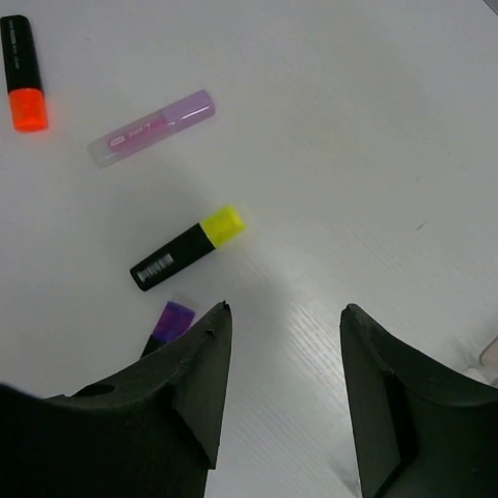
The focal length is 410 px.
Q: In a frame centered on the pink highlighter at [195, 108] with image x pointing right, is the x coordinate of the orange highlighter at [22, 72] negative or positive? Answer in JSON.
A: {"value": "negative"}
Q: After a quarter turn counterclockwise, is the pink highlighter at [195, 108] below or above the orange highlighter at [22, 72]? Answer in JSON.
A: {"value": "above"}
